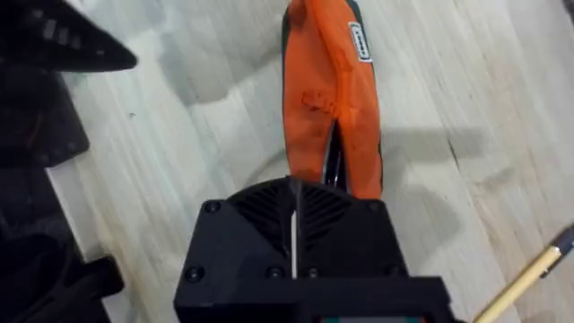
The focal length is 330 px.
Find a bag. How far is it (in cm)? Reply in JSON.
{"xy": [327, 90], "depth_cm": 27.1}
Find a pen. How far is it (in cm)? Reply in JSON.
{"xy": [529, 280], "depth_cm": 32.1}
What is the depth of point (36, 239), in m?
1.38
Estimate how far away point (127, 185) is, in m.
0.40
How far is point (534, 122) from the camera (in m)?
0.32
